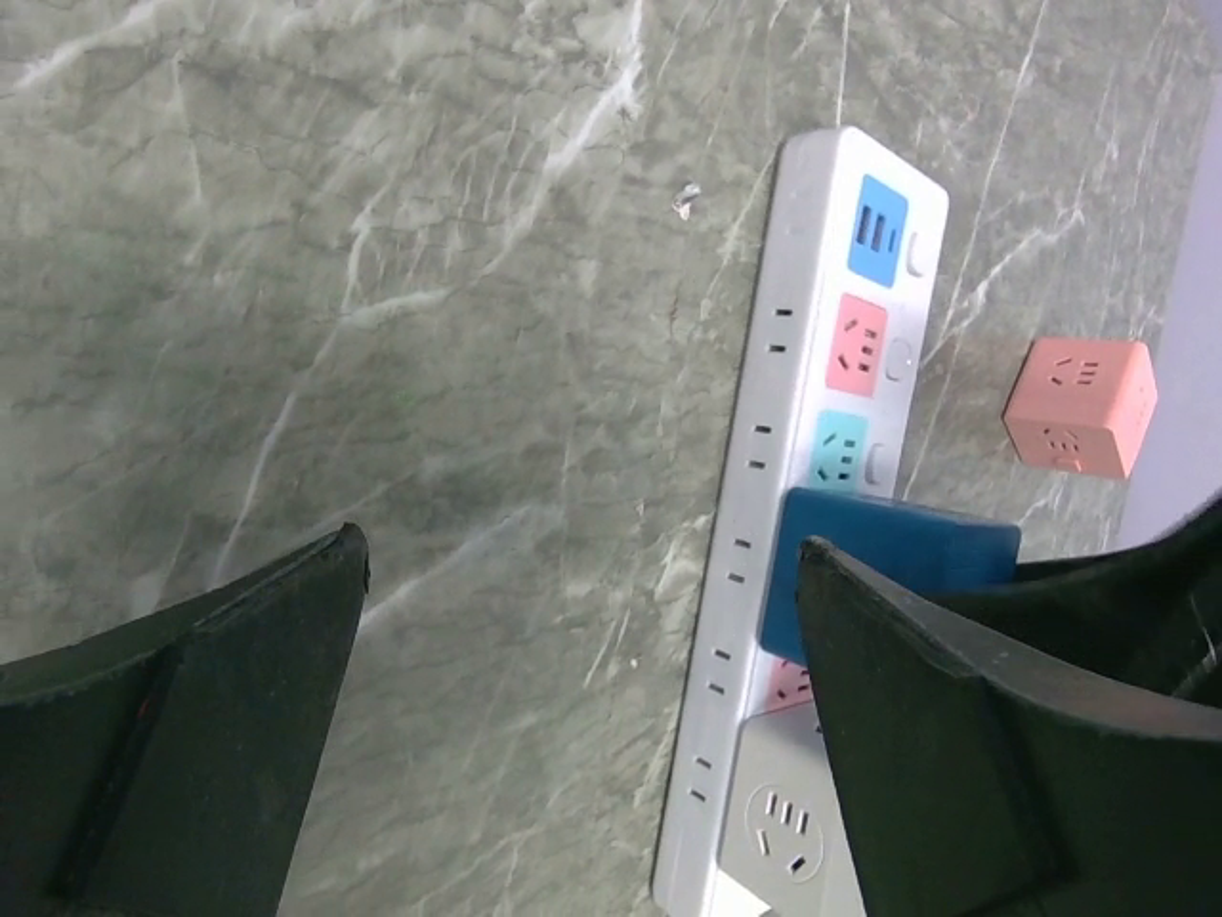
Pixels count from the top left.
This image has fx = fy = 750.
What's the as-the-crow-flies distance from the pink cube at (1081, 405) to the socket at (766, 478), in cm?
~25.7 centimetres.
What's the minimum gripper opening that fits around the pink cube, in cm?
~7.8 centimetres.
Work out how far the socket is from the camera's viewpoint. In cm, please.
~27.2 centimetres.
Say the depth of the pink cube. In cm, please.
~41.7 centimetres.
